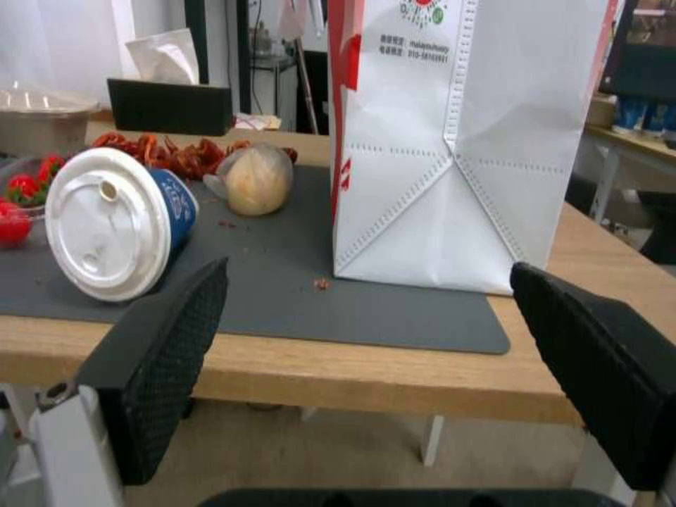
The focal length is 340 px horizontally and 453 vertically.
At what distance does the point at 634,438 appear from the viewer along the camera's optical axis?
2.83 inches

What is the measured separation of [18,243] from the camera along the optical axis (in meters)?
0.329

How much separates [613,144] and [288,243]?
1453mm

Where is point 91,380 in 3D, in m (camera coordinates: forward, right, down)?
(0.069, -0.050, 0.019)

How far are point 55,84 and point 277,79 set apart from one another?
45.97 inches

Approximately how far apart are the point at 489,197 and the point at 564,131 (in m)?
0.067

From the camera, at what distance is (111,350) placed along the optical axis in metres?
0.077

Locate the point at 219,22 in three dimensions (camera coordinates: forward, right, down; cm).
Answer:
(107.4, -37.9, -55.0)

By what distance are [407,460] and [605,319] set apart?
1.164m

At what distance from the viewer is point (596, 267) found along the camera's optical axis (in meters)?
0.409

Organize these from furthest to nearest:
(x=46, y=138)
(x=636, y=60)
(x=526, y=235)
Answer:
(x=636, y=60) > (x=46, y=138) > (x=526, y=235)

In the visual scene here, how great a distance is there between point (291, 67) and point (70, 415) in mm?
2688

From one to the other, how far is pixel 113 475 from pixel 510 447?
1389 millimetres

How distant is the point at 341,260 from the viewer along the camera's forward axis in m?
0.321

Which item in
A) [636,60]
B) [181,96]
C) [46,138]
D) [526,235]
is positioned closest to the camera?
[526,235]

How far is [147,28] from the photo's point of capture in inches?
31.79

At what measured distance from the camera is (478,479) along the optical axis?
1094mm

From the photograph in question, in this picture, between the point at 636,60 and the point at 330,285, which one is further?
the point at 636,60

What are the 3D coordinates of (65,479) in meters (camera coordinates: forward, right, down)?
(0.058, -0.047, 0.029)

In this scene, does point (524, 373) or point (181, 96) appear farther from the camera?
point (181, 96)

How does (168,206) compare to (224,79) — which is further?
(224,79)

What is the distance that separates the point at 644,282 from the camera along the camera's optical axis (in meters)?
0.390

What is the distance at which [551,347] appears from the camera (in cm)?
10.0
